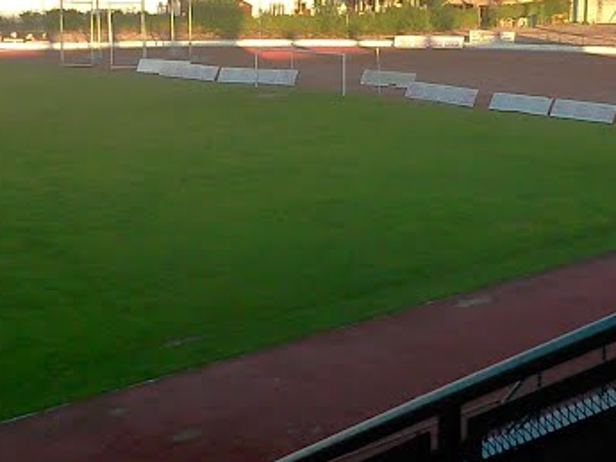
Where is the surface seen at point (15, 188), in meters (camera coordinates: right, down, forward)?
(-6.97, -1.03, 32.68)

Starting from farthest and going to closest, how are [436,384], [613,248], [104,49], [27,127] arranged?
[104,49] > [27,127] > [613,248] > [436,384]

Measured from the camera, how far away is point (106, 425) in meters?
16.1

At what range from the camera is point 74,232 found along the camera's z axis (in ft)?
89.9

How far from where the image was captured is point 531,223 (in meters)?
27.6

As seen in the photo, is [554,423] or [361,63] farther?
[361,63]

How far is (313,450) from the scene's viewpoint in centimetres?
410

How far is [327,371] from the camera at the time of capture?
1798cm

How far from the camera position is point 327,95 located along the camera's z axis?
2118 inches

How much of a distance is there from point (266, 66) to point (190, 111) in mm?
18298

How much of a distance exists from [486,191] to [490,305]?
10.6 metres

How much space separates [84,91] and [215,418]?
41.1 meters

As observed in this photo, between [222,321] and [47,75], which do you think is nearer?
[222,321]

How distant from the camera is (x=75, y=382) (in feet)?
57.9

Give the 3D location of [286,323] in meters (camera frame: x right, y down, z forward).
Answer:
(-0.31, 1.40, 20.33)

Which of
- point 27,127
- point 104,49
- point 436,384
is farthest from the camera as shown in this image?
point 104,49

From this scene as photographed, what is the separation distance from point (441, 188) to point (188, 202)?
6.07 metres

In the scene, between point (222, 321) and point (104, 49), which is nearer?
point (222, 321)

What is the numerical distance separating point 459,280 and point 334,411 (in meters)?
6.90

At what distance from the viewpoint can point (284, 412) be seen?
16383 millimetres

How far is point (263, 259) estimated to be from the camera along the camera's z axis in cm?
2477

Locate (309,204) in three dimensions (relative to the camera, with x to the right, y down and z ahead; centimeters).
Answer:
(5, -60, 3017)

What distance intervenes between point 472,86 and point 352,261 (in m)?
33.1
